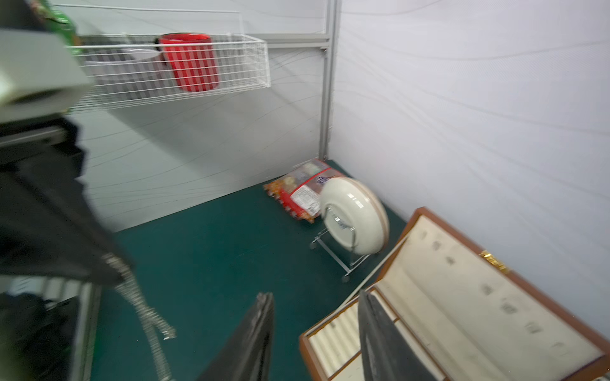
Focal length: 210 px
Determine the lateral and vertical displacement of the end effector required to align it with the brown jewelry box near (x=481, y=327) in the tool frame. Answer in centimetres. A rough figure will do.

25 centimetres right / 23 centimetres down

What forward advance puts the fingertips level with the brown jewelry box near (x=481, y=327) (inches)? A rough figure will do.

Approx. 5 inches

